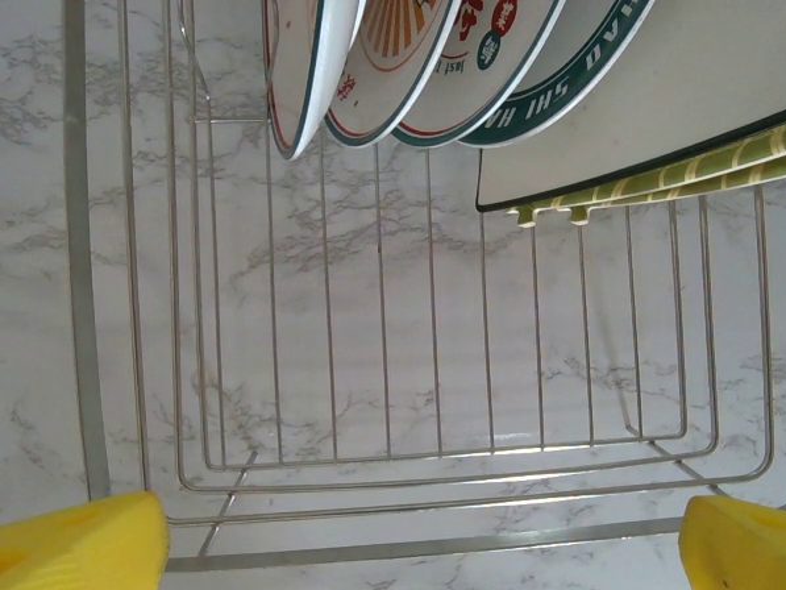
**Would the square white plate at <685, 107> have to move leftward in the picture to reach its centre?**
yes

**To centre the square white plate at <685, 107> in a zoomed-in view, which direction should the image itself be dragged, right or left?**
left

